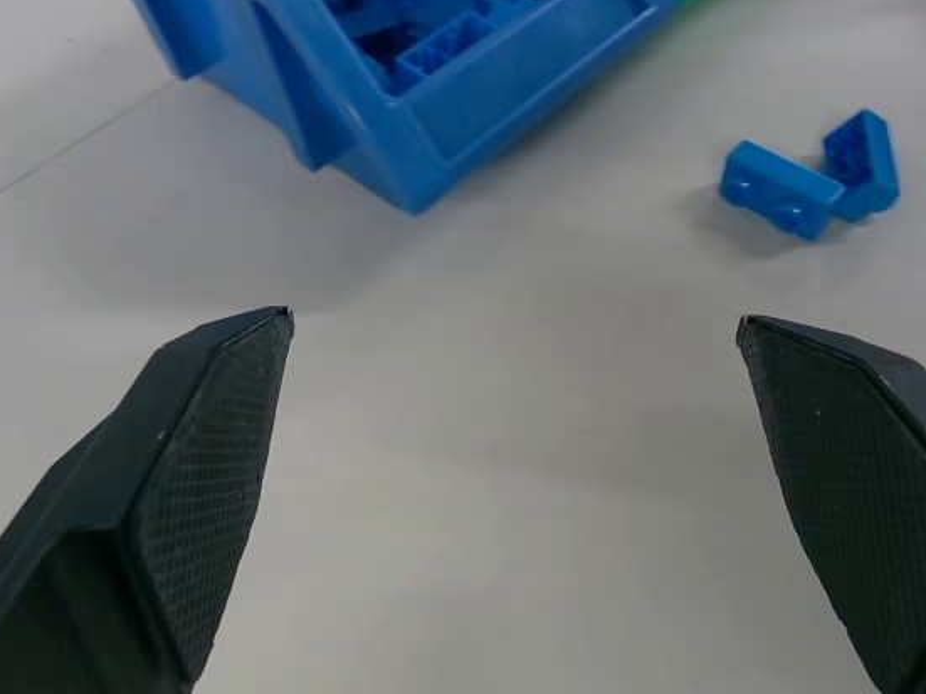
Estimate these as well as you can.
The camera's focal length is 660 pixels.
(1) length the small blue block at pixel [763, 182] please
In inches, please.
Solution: 1.3 in.
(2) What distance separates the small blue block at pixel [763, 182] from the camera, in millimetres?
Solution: 189 mm.
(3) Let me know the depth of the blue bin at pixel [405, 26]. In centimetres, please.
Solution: 25.7 cm.
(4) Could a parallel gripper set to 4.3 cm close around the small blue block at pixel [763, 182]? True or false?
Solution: True.
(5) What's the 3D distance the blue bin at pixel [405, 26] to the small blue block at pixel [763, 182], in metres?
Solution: 0.148 m.
